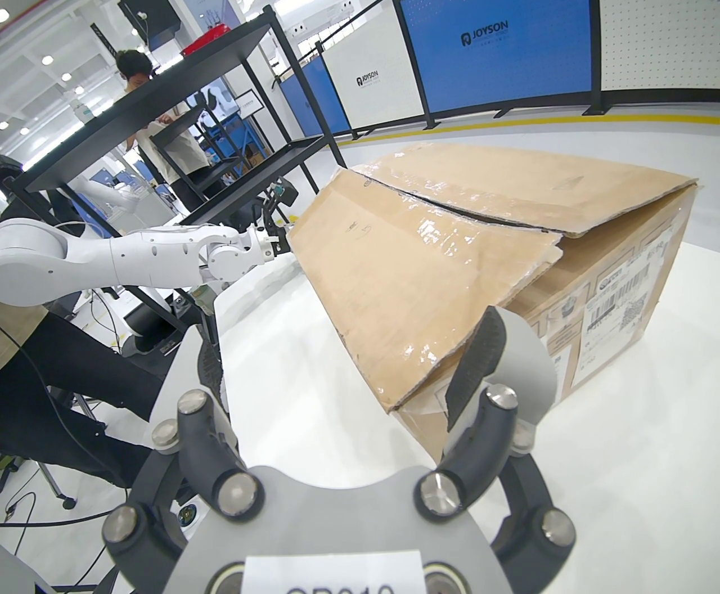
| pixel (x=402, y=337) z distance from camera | 17 cm |
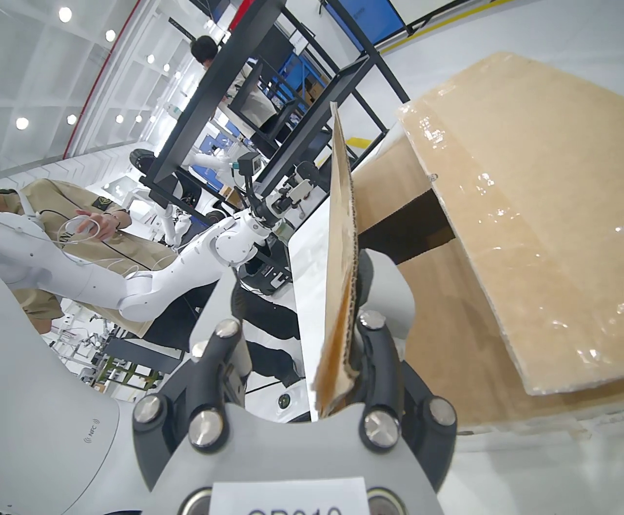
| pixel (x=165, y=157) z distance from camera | 77 cm |
